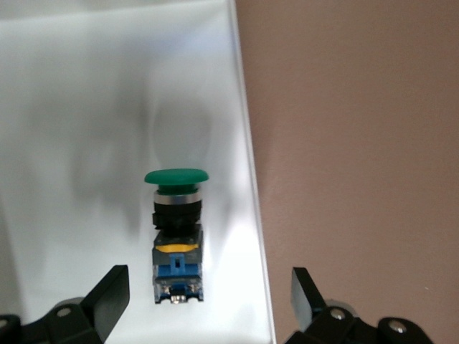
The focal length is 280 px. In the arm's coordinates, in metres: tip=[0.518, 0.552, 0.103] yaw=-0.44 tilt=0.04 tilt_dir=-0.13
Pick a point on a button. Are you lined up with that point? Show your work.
Button: at (176, 236)
Spot straight below the gripper: (214, 248)
Offset right in the picture ≈ -0.021 m
Offset up in the picture ≈ 0.021 m
Picture right, in the arm's axes = (cos(yaw), sin(yaw)) = (cos(-0.44), sin(-0.44)) = (0.905, -0.426)
Picture up, in the arm's axes = (-sin(yaw), cos(yaw)) = (0.426, 0.905)
Move = offset right × picture right + offset up × picture up = -0.021 × (0.905, -0.426) + 0.021 × (0.426, 0.905) = (-0.010, 0.028) m
Target = tip + move = (0.518, 0.552) + (-0.010, 0.028) = (0.508, 0.580) m
Distance to move = √((-0.010)² + 0.028²) = 0.030 m
Lined up (within 0.02 m)? 0.030 ≥ 0.02, so no
